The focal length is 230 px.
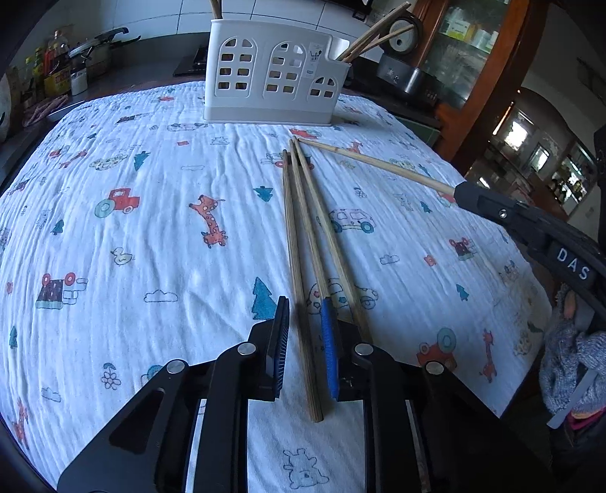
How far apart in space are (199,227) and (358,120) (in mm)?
371

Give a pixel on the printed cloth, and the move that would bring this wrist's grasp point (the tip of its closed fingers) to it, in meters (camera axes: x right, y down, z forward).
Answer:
[151, 227], offset (-0.113, -0.048, 0.013)

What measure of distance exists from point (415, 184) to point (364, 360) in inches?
10.74

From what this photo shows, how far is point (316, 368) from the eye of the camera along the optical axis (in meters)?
0.12

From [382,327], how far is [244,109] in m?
0.29

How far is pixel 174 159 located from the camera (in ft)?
0.64

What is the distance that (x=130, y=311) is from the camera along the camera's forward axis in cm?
10.5

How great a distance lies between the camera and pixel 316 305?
0.464ft

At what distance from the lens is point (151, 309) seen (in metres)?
0.11

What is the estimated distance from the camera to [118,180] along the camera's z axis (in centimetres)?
16.1

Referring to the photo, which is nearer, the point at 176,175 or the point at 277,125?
the point at 176,175

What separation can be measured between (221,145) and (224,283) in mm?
164

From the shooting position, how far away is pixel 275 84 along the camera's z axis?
0.24m

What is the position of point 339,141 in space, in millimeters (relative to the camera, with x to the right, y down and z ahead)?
(46, -141, 294)

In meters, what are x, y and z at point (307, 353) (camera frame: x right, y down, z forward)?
(0.001, 0.060, 0.120)

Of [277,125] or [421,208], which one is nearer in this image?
[421,208]

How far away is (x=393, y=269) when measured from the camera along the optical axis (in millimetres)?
175

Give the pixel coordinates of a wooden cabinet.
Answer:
[473,76]

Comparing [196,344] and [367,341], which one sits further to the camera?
[367,341]

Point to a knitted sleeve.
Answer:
(568, 360)
